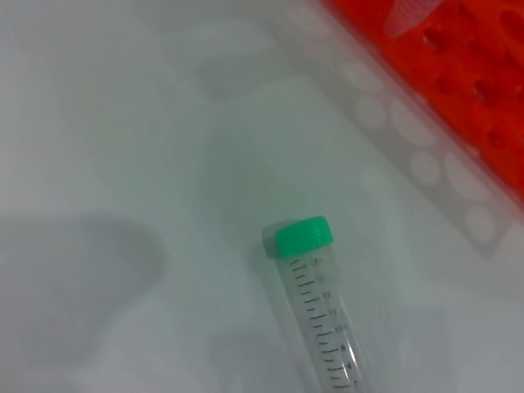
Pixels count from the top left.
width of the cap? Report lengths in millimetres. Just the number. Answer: 12
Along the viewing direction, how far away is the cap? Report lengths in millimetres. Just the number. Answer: 186
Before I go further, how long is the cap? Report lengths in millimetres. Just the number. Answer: 21
